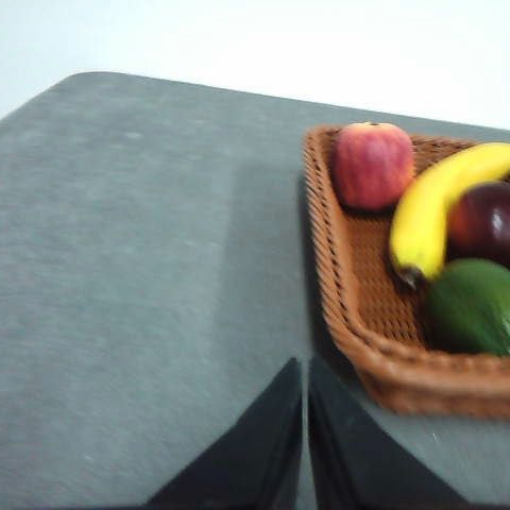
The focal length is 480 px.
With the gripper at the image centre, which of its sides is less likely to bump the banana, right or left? left
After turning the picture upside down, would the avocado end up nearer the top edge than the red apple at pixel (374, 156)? yes
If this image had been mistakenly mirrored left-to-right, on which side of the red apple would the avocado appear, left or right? left
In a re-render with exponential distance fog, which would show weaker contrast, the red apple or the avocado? the red apple
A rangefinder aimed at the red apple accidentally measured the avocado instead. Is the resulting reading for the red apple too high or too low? too low
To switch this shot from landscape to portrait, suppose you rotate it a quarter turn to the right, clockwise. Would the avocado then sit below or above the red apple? below
